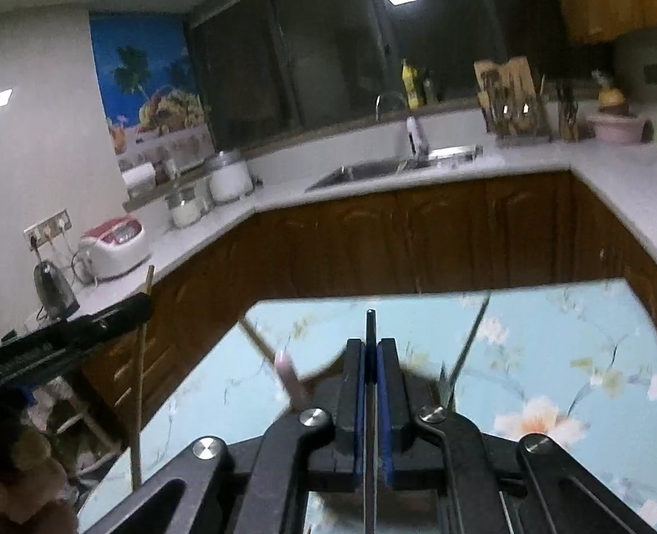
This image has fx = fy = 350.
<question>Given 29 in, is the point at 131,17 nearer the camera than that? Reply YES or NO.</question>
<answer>NO</answer>
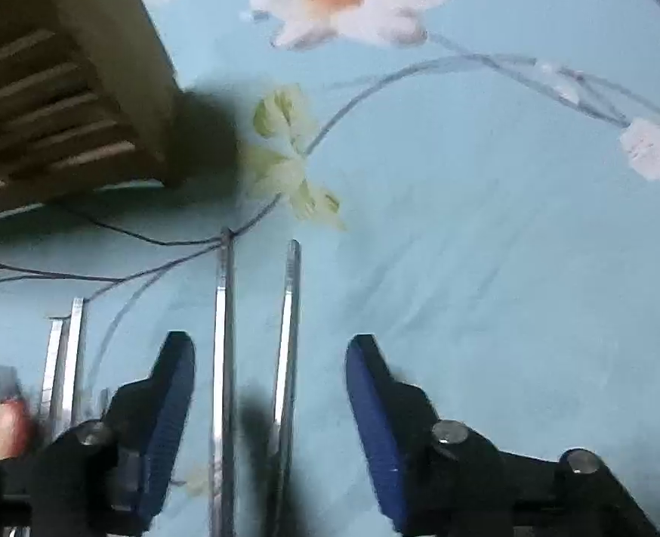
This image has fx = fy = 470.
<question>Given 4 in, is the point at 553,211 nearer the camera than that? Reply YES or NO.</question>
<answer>NO</answer>
